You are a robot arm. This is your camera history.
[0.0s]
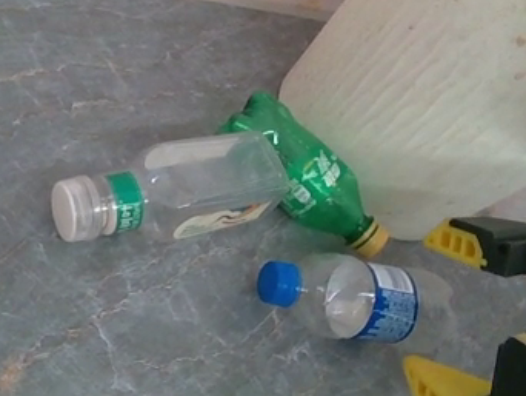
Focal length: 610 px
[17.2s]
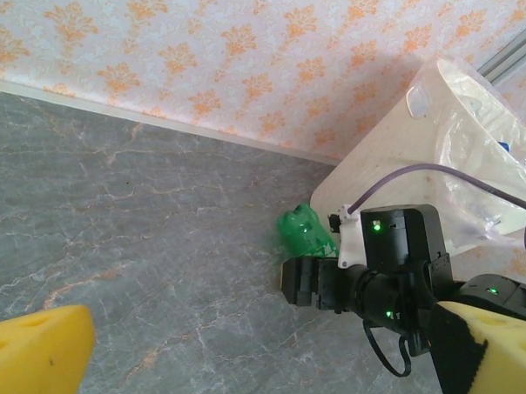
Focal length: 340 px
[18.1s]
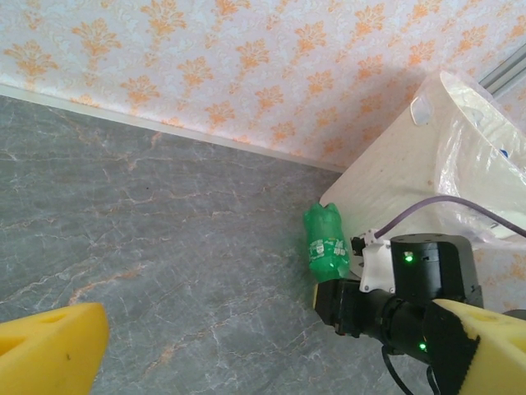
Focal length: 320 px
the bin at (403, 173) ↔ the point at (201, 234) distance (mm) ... 296
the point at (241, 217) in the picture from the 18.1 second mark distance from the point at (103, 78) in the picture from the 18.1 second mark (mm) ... 295
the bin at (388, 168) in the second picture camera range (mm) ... 473
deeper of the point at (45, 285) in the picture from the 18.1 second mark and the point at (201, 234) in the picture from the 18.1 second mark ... point at (201, 234) in the picture from the 18.1 second mark
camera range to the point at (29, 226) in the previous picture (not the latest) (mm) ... 352
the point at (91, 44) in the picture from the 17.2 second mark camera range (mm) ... 448
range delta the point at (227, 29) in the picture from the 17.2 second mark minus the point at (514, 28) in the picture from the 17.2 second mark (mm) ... -139
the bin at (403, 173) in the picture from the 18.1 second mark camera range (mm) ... 450
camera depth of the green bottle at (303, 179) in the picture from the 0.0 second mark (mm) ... 481
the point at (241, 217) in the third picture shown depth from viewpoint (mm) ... 519
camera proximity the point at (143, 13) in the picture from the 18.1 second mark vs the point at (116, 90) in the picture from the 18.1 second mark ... point at (143, 13) in the picture from the 18.1 second mark
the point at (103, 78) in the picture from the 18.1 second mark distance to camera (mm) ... 481
